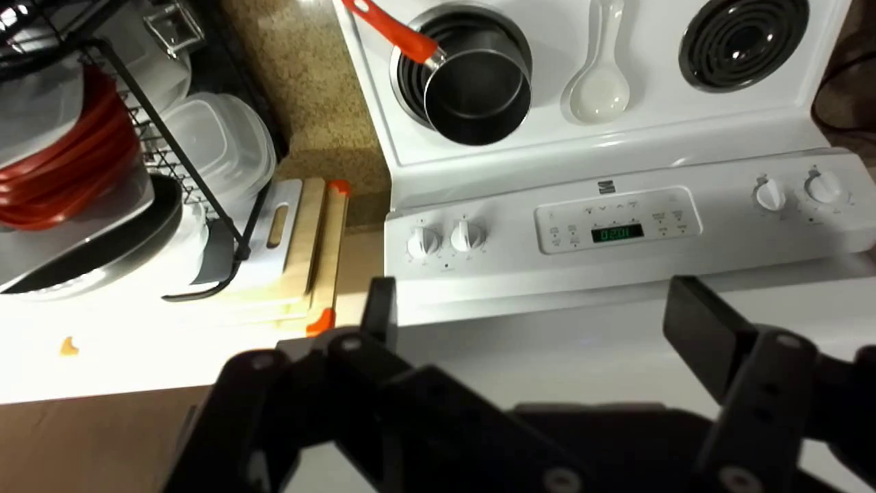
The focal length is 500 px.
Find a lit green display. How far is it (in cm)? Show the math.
Pixel: (617, 232)
Opposite edges: (592, 236), (643, 229)
Size in the image = sqrt((643 - 592)^2 + (236 - 229)^2) = 51 px
Real size: about 8.3 cm
Distance = focal length * real size / size in the image = 500 * 8.3 / 51 = 81.4 cm
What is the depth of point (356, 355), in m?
0.111
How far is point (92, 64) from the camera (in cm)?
55.7
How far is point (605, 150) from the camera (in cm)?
98.8
